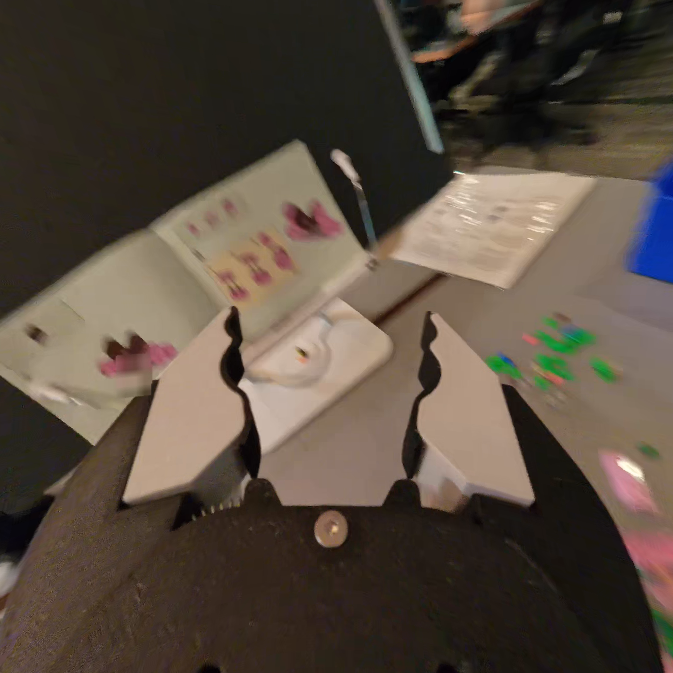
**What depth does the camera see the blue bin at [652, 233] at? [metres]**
0.281 m

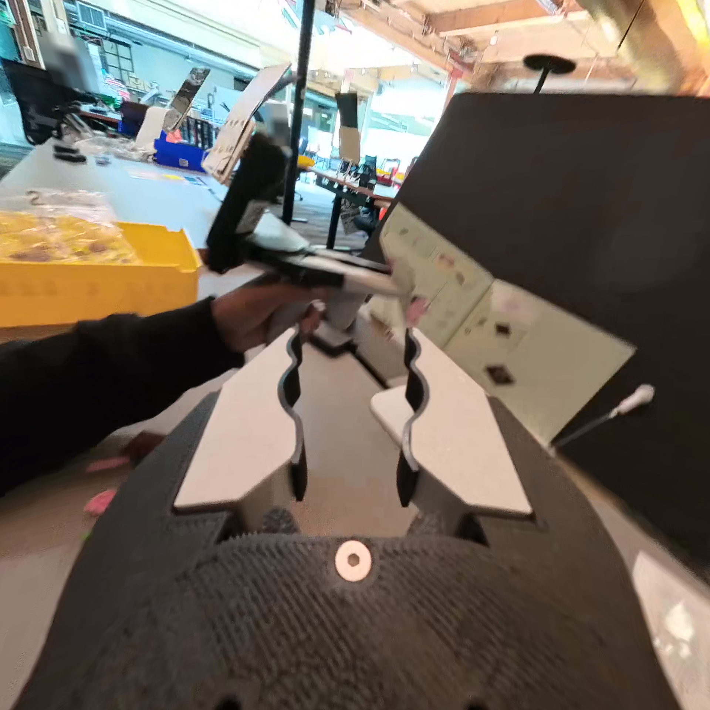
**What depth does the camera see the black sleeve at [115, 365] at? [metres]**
0.270 m

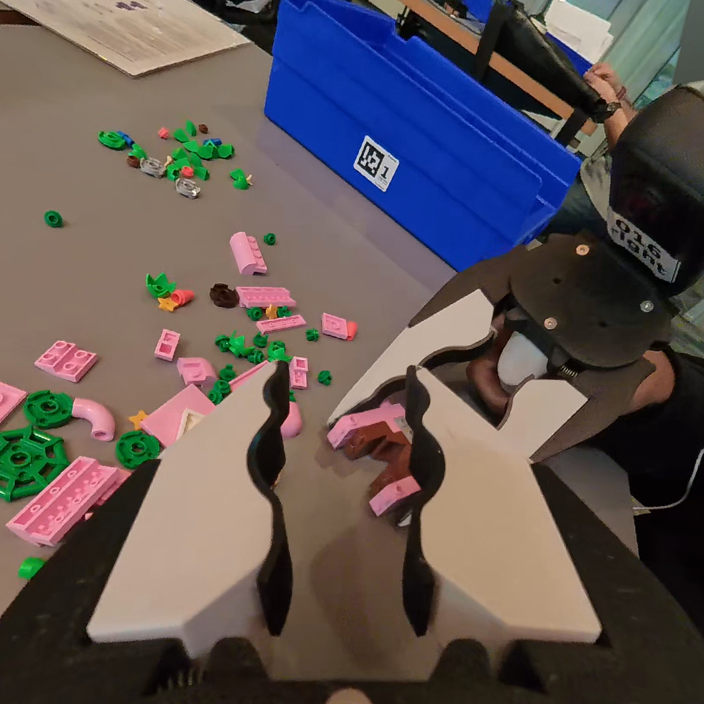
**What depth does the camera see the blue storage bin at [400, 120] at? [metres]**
0.411 m

